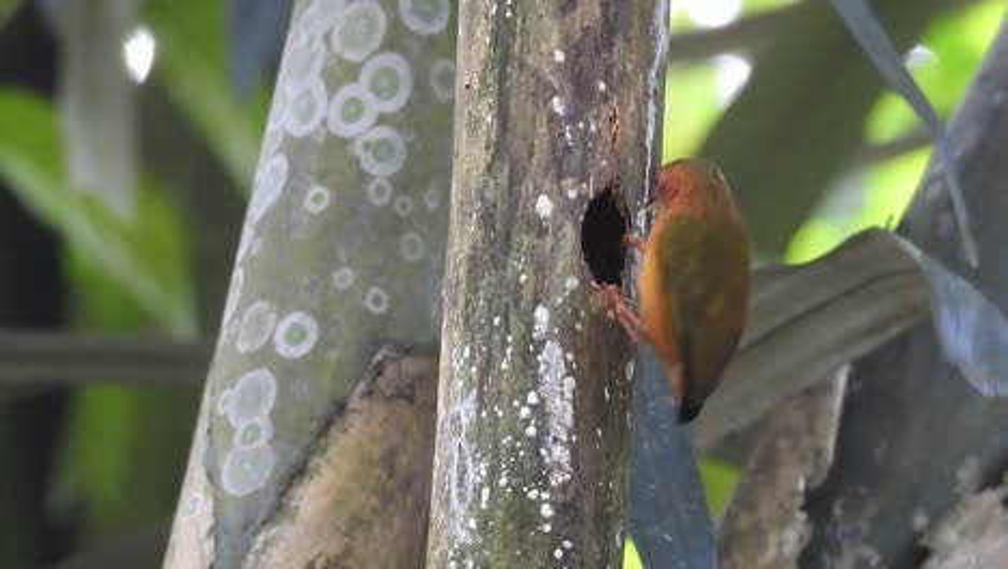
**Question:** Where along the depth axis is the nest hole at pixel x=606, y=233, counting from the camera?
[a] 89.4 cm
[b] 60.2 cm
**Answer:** a

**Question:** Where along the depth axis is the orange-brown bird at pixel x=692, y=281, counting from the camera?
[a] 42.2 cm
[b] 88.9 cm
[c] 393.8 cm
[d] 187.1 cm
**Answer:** b

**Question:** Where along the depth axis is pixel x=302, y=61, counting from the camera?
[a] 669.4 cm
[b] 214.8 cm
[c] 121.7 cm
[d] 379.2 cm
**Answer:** c

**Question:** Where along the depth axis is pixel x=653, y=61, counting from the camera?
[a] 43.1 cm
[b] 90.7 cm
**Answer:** b

